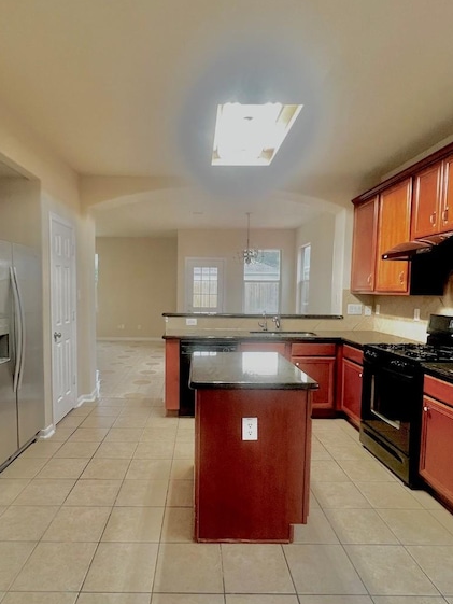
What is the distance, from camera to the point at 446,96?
8.37 feet

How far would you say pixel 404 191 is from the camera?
130 inches

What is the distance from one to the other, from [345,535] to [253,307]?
256 inches

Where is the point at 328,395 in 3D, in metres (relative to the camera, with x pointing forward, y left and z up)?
(3.82, -1.06, -1.01)

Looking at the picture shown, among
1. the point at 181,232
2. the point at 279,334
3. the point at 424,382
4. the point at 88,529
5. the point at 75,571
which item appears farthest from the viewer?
the point at 181,232

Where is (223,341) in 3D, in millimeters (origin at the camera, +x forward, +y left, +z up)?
(3735, 54, -432)

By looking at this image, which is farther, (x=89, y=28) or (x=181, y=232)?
(x=181, y=232)

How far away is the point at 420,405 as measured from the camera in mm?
2471

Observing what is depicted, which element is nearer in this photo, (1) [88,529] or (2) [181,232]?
(1) [88,529]

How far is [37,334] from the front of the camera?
2.95 metres

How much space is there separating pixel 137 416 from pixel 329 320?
246 centimetres

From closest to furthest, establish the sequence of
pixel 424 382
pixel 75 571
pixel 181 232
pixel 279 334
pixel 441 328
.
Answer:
1. pixel 75 571
2. pixel 424 382
3. pixel 441 328
4. pixel 279 334
5. pixel 181 232

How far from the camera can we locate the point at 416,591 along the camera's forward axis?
5.33 ft

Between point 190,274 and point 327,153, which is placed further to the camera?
point 190,274

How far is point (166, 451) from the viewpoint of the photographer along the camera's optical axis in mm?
2905

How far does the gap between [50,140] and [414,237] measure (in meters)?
3.21

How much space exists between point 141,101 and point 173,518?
8.90ft

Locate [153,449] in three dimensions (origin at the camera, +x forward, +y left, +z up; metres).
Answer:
(2.94, 0.64, -1.27)

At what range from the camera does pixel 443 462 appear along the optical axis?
7.40 ft

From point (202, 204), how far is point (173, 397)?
3126mm

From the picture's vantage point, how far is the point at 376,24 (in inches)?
72.4

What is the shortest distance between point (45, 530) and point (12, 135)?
8.73ft

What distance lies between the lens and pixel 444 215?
281cm
